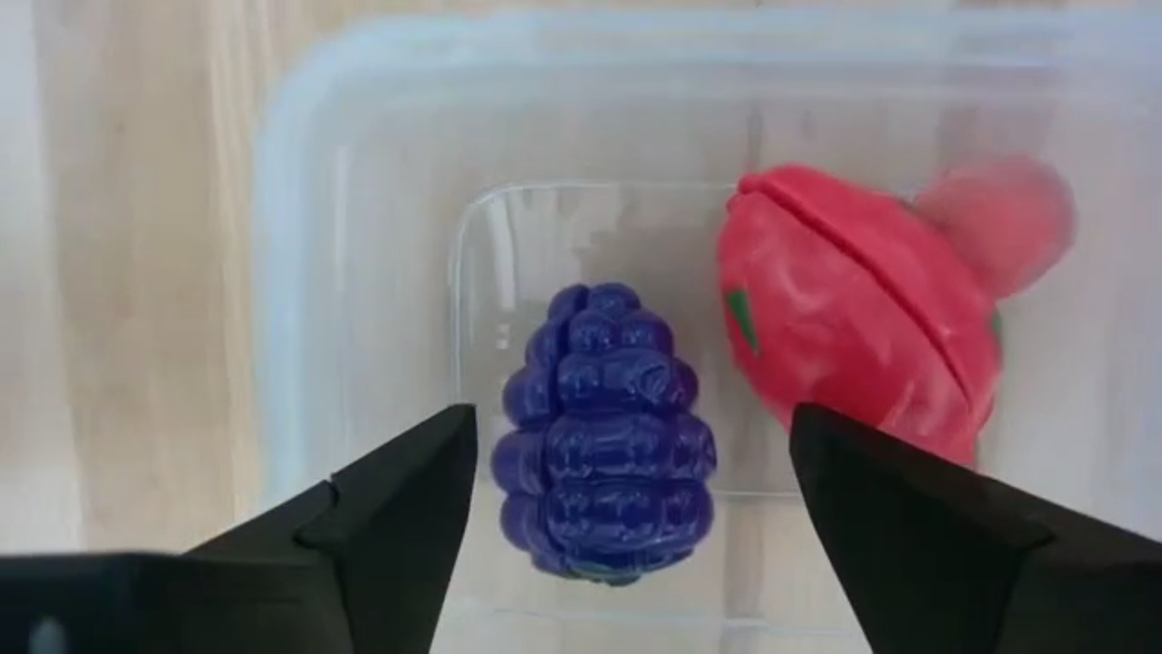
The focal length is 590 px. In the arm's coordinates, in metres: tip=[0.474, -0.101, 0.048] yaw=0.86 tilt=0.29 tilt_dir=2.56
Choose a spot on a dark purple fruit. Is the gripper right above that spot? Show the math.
Dark purple fruit: at (605, 433)
Going straight down, the gripper lands at: (639, 431)
Offset right in the image ≈ -0.007 m
Offset up in the image ≈ -0.001 m
Image right, in the arm's axes = (cos(yaw), sin(yaw)) = (cos(0.86), sin(0.86)) = (0.652, 0.758)
Image up, in the arm's axes = (-sin(yaw), cos(yaw)) = (-0.758, 0.652)
Move = offset right · image right + offset up · image up = -0.007 · (0.652, 0.758) + (-0.001) · (-0.758, 0.652) = (-0.004, -0.006) m
Goal = tip + move = (0.474, -0.101) + (-0.004, -0.006) = (0.470, -0.107) m
Distance to move = √((-0.004)² + (-0.006)²) = 0.007 m
Lined up (within 0.02 m)? 0.007 < 0.02, so yes
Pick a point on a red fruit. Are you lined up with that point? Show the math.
Red fruit: at (845, 311)
Going straight down, the gripper lands at: (639, 431)
Offset right in the image ≈ 0.037 m
Offset up in the image ≈ 0.023 m
Image right, in the arm's axes = (cos(yaw), sin(yaw)) = (cos(0.86), sin(0.86)) = (0.652, 0.758)
Image up, in the arm's axes = (-sin(yaw), cos(yaw)) = (-0.758, 0.652)
Move = offset right · image right + offset up · image up = 0.037 · (0.652, 0.758) + 0.023 · (-0.758, 0.652) = (0.007, 0.043) m
Goal = tip + move = (0.474, -0.101) + (0.007, 0.043) = (0.481, -0.058) m
Distance to move = √(0.007² + 0.043²) = 0.044 m
Lined up (within 0.02 m)? 0.044 ≥ 0.02, so no
